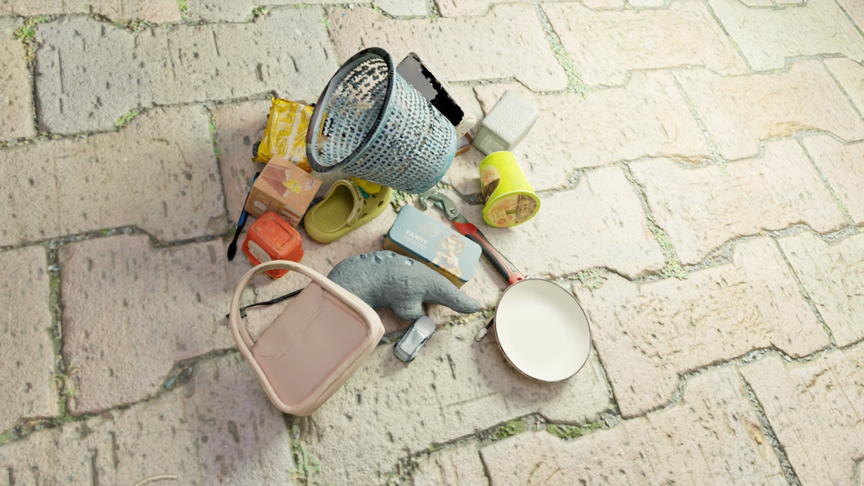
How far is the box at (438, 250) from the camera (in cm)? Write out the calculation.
Edges: (392, 224), (476, 267)
Physical size across the view ≈ 17.0 cm
Apparent size = √((476 − 392)² + (267 − 224)²) = 94 px
Focal length ≈ 620 px
Depth = focal length × physical size / apparent size = 620 × 17.0 / 94 = 112.1 cm
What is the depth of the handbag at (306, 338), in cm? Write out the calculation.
Edges: (241, 277), (345, 382)
Physical size across the view ≈ 22.7 cm
Apparent size = √((345 − 241)² + (382 − 277)²) = 148 px
Depth = focal length × physical size / apparent size = 620 × 22.7 / 148 = 95.1 cm
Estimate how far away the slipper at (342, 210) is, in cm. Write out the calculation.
Edges: (310, 236), (389, 187)
Physical size across the view ≈ 16.9 cm
Apparent size = √((389 − 310)² + (236 − 187)²) = 93 px
Depth = focal length × physical size / apparent size = 620 × 16.9 / 93 = 112.7 cm
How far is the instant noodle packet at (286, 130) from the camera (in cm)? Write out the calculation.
Edges: (297, 102), (297, 166)
Physical size across the view ≈ 11.5 cm
Apparent size = 166 − 102 = 64 px
Depth = focal length × physical size / apparent size = 620 × 11.5 / 64 = 111.4 cm
